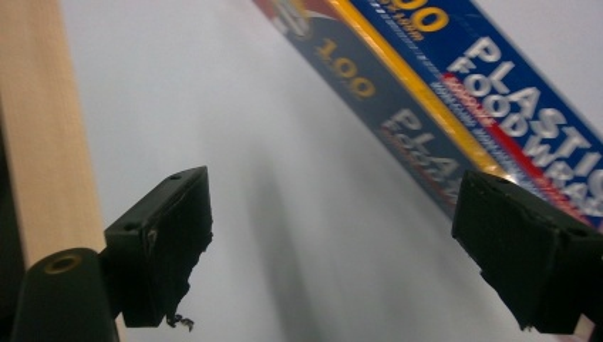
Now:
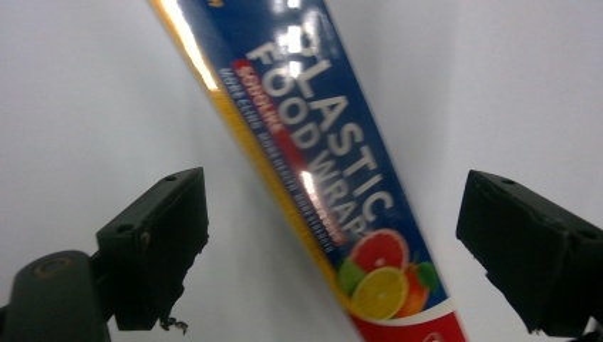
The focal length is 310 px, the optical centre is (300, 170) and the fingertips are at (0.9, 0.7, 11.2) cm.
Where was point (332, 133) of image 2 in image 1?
[535, 119]
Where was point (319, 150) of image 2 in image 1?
[527, 136]
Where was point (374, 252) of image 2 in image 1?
out of view
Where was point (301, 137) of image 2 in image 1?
[510, 127]
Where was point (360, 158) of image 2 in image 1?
[569, 139]
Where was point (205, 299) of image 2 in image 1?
out of view
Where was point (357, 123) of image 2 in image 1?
[554, 108]
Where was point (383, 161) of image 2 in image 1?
[593, 140]
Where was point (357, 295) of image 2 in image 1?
out of view
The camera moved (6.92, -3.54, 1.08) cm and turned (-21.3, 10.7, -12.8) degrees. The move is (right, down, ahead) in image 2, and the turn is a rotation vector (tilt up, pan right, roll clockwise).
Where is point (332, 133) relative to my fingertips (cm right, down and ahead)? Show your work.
Match in image 1: (535, 119)
Lens distortion: small
Without the rotation = (535, 119) rotated by (21.3, -10.7, 12.8) degrees = (490, 52)
Disparity in x = 490 − 332 = 158 px
Pixels from centre = 490 − 300 = 190 px
Depth = (focal length × move right − pixels from centre × move ahead) ÷ disparity = (310 × 6.92 − 190 × 1.08) ÷ 158 = (2145.2 − 205.2) ÷ 158 = 1940 ÷ 158 = 12.3 cm
Right of the camera = (x − centre x) × depth ÷ focal length = (332 − 300) × 12.3 ÷ 310 = 1.3 cm
Down from the camera = (y − centre y) × depth ÷ focal length = (133 − 170) × 12.3 ÷ 310 = -1.5 cm
From the fingertips = (right, down, depth) − fingertips = (1.3, -1.5, 12.3) − (0.9, 0.7, 11.2) = (0.4, -2.2, 1.1) cm
Between the fingers? no
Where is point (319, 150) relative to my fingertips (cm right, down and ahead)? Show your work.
Match in image 1: (527, 136)
Lens distortion: small
Without the rotation = (527, 136) rotated by (21.3, -10.7, 12.8) degrees = (476, 67)
Disparity in x = 476 − 319 = 157 px
Pixels from centre = 476 − 300 = 176 px
Depth = (focal length × move right − pixels from centre × move ahead) ÷ disparity = (310 × 6.92 − 176 × 1.08) ÷ 157 = (2145.2 − 190.08) ÷ 157 = 1955.12 ÷ 157 = 12.5 cm
Right of the camera = (x − centre x) × depth ÷ focal length = (319 − 300) × 12.5 ÷ 310 = 0.8 cm
Down from the camera = (y − centre y) × depth ÷ focal length = (150 − 170) × 12.5 ÷ 310 = -0.8 cm
From the fingertips = (right, down, depth) − fingertips = (0.8, -0.8, 12.5) − (0.9, 0.7, 11.2) = (-0.1, -1.5, 1.3) cm
Between the fingers? no
